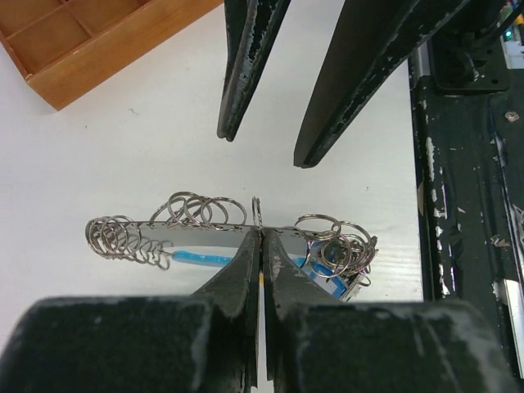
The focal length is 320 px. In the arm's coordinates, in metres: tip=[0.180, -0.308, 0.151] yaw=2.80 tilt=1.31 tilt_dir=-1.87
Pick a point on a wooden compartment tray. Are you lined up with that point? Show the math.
Wooden compartment tray: at (75, 57)
Spot straight below the gripper: (290, 283)
Gap right in the picture ≈ -0.225 m
Gap up in the picture ≈ 0.244 m
Picture right, in the arm's axes = (cos(yaw), sin(yaw)) = (cos(2.80), sin(2.80)) = (-0.942, 0.335)
Picture up, in the arm's axes = (-sin(yaw), cos(yaw)) = (-0.335, -0.942)
Move = gap right · picture right + gap up · picture up = -0.225 · (-0.942, 0.335) + 0.244 · (-0.335, -0.942) = (0.130, -0.305) m
Target = tip + move = (0.180, -0.308) + (0.130, -0.305) = (0.310, -0.613) m
Distance to move = √(0.130² + (-0.305)²) = 0.332 m
Lined up (within 0.02 m)? 0.332 ≥ 0.02, so no
